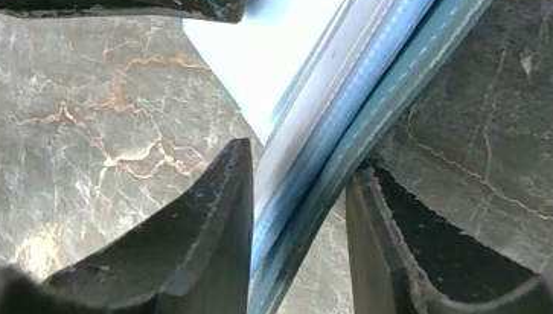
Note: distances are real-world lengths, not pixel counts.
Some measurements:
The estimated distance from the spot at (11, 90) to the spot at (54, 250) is 94 millimetres.
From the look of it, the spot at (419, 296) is 65 millimetres from the camera.
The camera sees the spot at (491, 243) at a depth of 167 millimetres.
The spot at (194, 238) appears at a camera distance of 91 millimetres.
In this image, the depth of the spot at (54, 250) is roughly 322 millimetres.
